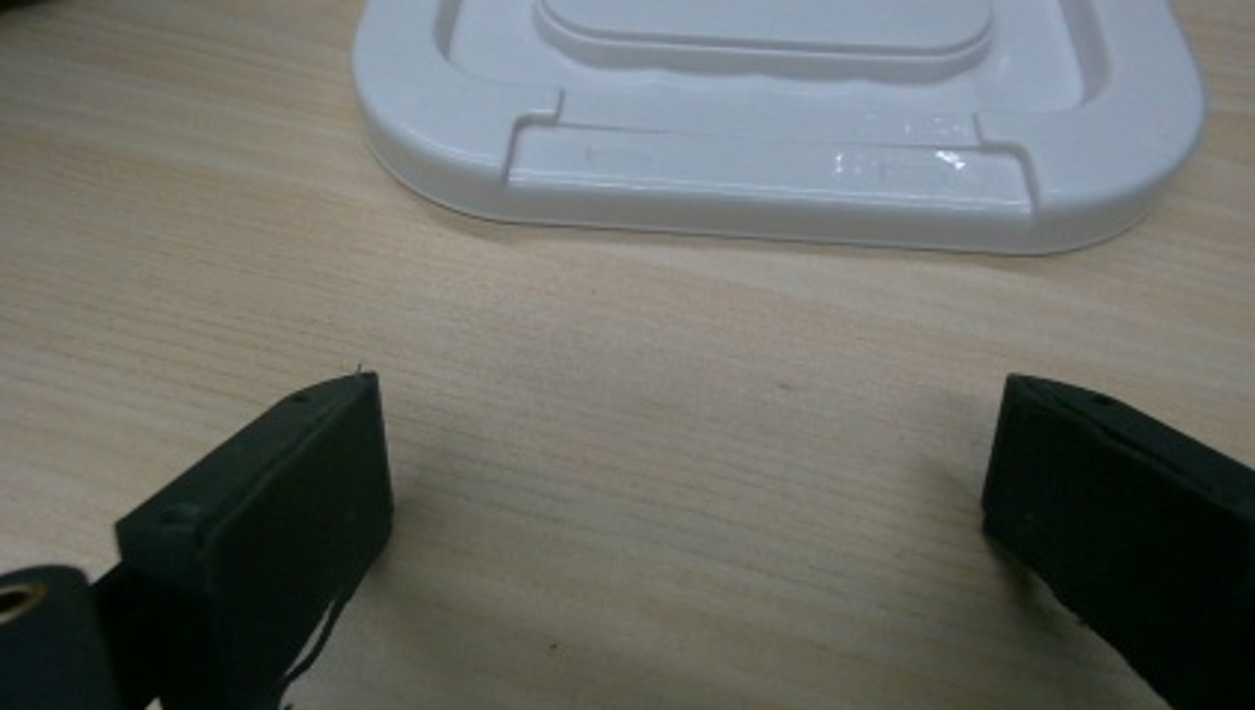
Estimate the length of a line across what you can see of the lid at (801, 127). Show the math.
Physical size ≈ 15.6 cm
Endpoints: (365, 127), (1200, 127)
Apparent size = 1200 − 365 = 835 px
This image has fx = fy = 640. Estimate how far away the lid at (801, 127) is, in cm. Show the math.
Distance = focal length × physical size / apparent size = 640 × 15.6 / 835 = 12.0 cm
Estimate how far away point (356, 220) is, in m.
0.12
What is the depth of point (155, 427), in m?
0.10
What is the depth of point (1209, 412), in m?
0.11
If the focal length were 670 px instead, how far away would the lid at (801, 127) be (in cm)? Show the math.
Distance = focal length × physical size / apparent size = 670 × 15.6 / 835 = 12.5 cm
